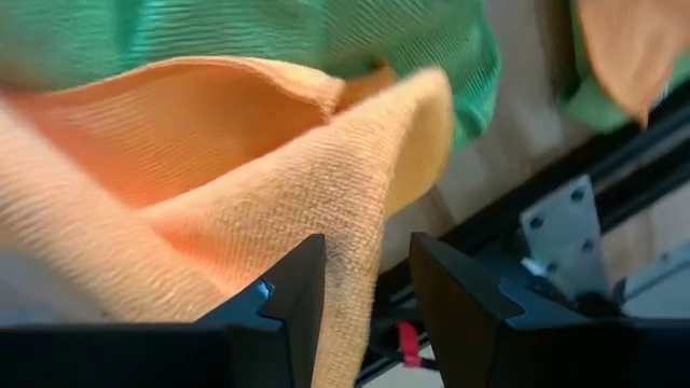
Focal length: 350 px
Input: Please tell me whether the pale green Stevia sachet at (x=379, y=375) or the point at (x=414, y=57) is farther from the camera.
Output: Not found.
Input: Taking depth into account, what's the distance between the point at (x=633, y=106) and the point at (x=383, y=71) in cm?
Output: About 13.7 centimetres.
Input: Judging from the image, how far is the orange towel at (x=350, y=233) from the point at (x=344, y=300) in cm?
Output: About 2.2 centimetres.
